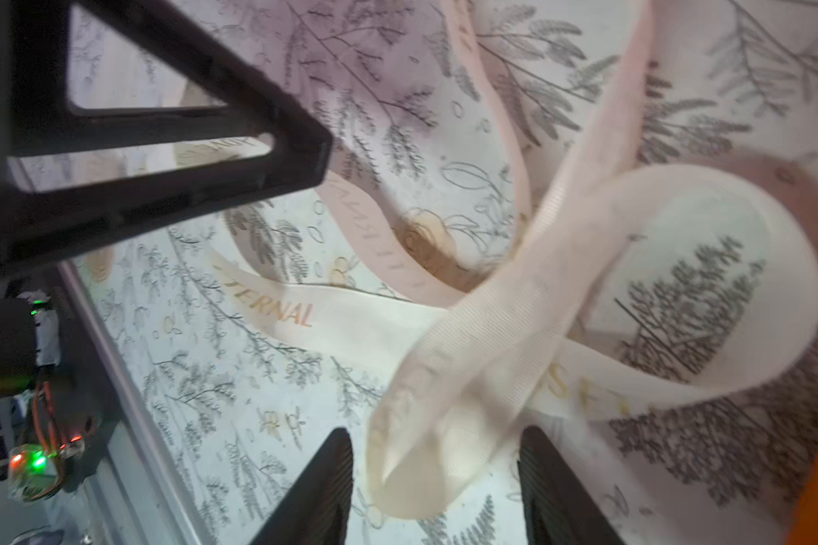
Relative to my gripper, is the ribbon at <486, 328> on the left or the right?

right

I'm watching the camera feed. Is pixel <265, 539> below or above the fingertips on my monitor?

below

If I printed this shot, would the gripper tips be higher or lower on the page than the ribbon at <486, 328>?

lower

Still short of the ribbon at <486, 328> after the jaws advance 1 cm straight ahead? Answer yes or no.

yes

